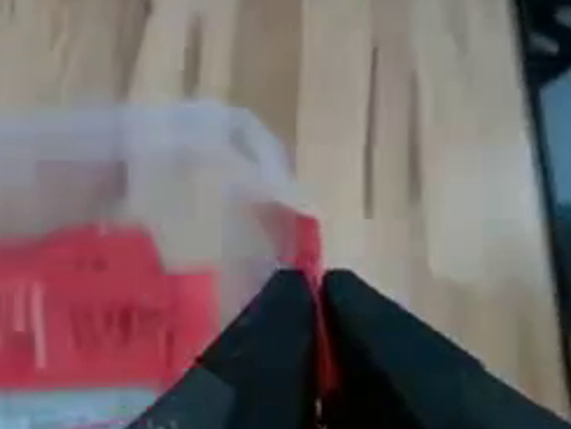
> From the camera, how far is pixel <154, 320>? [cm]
30.4 cm
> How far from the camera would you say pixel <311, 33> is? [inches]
17.6 in
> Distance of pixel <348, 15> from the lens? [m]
0.472 m
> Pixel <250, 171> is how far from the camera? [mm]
383 mm
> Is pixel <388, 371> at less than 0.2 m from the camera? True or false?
true
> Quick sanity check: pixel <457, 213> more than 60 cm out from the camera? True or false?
false
